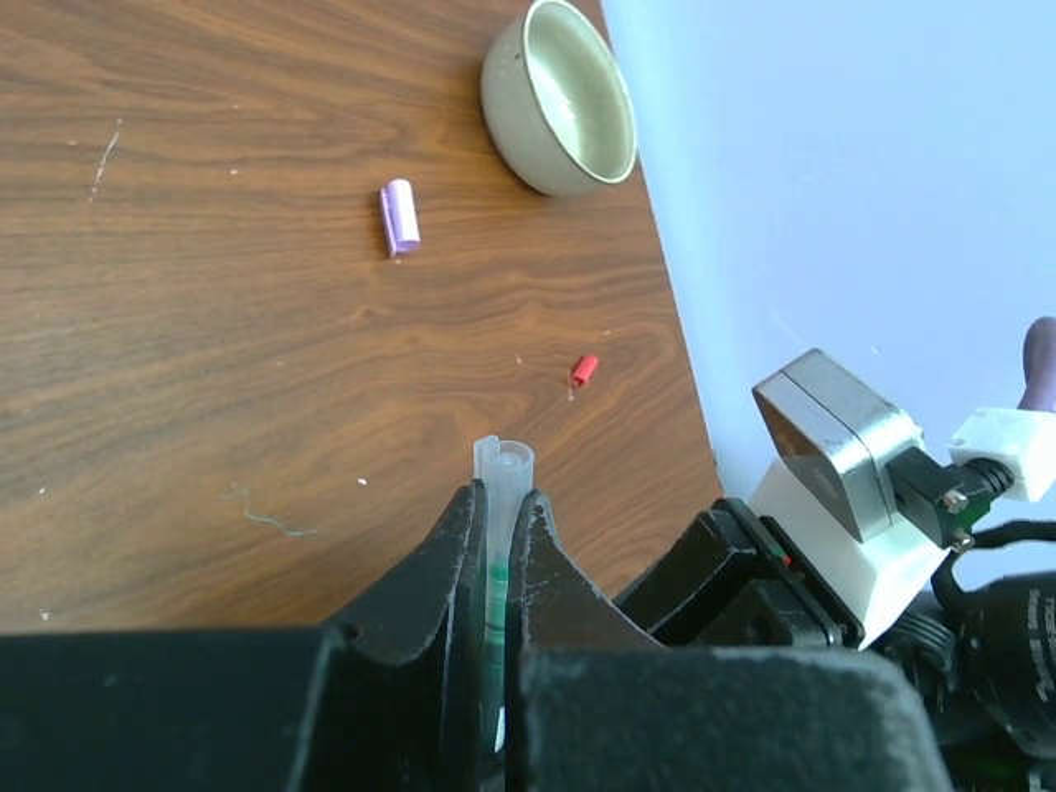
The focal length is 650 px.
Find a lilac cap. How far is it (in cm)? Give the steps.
Position in the image: (398, 198)
Endpoints: (393, 181), (405, 252)
Size in pixels = sqrt((405 - 393)**2 + (252 - 181)**2) = 72 px
True size ~ 4.3 cm
Distance = focal length * true size / size in pixels = 650 * 4.3 / 72 = 38.8 cm
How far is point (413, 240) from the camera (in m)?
0.388
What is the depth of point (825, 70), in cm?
62.0
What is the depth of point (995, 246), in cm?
56.6
